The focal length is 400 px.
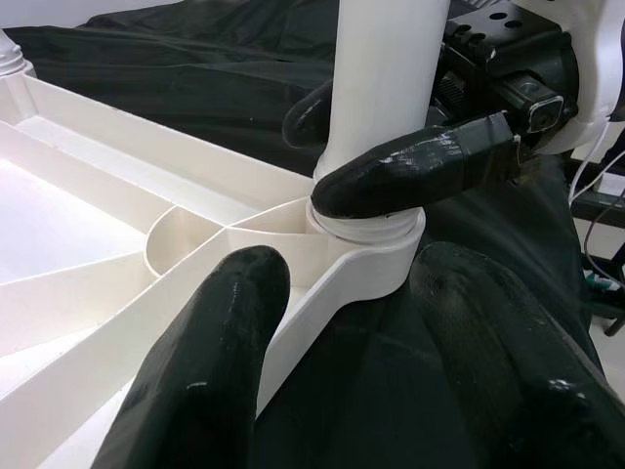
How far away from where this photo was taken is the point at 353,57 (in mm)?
140

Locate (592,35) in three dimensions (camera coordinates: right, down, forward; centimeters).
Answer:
(9.2, -6.6, 13.1)

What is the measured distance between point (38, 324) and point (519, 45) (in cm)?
22.0

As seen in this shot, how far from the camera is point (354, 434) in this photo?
0.162 m

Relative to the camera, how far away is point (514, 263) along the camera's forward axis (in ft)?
0.813

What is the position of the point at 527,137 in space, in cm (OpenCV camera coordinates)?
(7.2, -3.2, 13.3)

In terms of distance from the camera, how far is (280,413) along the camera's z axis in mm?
169

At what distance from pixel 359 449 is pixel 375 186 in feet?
0.344

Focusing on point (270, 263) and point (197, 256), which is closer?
point (270, 263)

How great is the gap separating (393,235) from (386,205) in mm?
45

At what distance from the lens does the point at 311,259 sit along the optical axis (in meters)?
0.196

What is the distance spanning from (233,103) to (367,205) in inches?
13.48

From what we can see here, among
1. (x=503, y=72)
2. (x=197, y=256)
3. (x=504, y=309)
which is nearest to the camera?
(x=504, y=309)

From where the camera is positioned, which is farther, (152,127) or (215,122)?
(215,122)

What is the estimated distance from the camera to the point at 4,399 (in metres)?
0.124

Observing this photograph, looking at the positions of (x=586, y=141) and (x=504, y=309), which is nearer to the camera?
(x=504, y=309)

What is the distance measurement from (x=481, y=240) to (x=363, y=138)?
151 mm

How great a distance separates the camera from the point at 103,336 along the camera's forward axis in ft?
0.485

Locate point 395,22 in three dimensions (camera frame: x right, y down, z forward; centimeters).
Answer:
(2.6, -7.0, 13.2)

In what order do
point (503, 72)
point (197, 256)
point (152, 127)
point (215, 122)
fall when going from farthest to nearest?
1. point (215, 122)
2. point (152, 127)
3. point (197, 256)
4. point (503, 72)

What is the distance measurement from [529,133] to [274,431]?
149 millimetres

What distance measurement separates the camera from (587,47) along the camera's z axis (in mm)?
132

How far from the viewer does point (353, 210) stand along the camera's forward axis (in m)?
0.145
